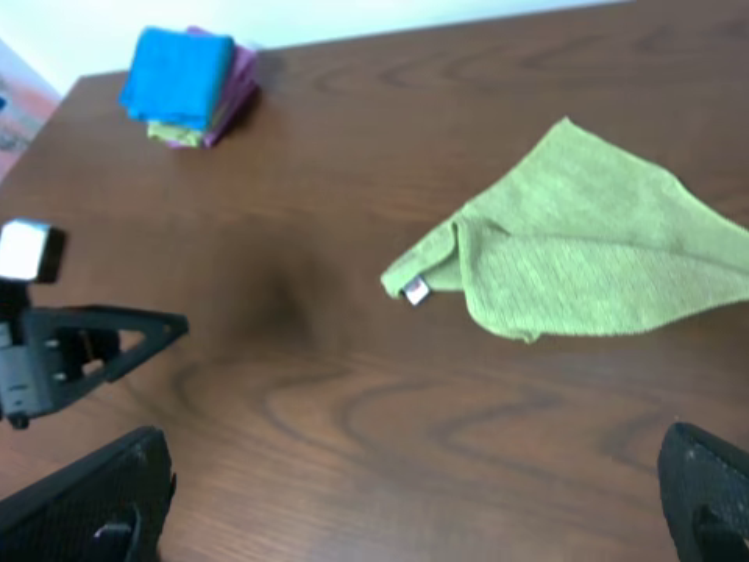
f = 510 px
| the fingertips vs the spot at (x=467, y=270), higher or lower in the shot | lower |
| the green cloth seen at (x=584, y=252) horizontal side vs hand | right |
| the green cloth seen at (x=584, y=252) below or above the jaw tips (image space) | above |
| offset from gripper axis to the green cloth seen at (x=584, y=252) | 156 mm to the right; 95 mm down |
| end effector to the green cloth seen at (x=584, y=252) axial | 352 mm |
